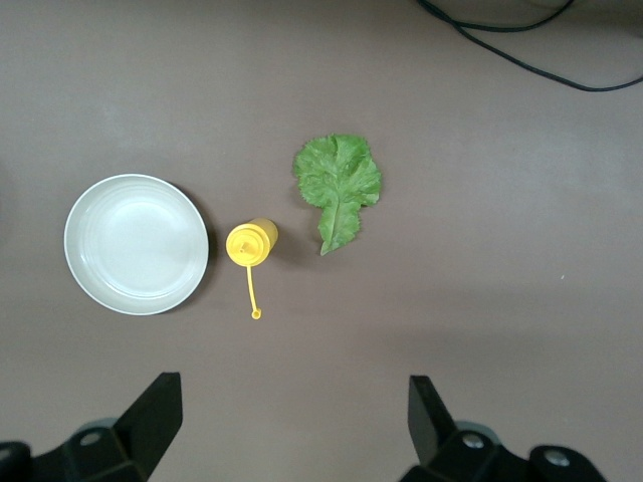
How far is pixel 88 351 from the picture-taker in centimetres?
57.4

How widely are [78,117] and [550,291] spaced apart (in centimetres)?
72.3

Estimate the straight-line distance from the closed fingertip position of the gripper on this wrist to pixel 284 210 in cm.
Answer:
40.9

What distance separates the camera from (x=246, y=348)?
579mm

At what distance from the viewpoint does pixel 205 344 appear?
1.893 ft

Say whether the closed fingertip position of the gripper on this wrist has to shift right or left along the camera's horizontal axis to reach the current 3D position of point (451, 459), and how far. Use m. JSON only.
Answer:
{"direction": "right", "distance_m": 0.043}

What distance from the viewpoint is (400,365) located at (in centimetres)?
58.7

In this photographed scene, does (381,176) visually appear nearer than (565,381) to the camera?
Yes

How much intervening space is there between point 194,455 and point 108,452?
586mm

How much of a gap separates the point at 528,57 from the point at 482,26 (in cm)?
7.9

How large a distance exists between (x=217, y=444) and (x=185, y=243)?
0.316 meters

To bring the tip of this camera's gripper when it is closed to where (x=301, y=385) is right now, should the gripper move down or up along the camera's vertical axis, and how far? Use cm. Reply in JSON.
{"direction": "down", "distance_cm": 15.6}

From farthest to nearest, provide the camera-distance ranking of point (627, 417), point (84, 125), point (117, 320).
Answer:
point (627, 417) → point (117, 320) → point (84, 125)

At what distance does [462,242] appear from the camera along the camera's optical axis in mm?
567

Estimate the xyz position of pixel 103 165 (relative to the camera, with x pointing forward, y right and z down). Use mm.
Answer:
(542, -310, -109)

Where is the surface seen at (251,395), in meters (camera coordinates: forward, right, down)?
(0.589, -0.111, 0.231)

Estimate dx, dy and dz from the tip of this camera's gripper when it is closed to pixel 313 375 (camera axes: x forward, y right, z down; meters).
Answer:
(0.423, -0.005, 0.140)

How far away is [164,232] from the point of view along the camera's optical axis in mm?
548

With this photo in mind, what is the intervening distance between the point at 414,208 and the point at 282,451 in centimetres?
42.4

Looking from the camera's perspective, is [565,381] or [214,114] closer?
[214,114]

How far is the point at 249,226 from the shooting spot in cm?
42.3

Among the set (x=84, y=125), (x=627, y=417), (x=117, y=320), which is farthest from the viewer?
(x=627, y=417)

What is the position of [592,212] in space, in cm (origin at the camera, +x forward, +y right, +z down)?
(56.6, 39.3, -4.5)

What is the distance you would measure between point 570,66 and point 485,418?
20.97 inches

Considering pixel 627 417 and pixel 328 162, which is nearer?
pixel 328 162

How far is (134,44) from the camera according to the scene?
0.523m

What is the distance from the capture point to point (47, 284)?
561mm
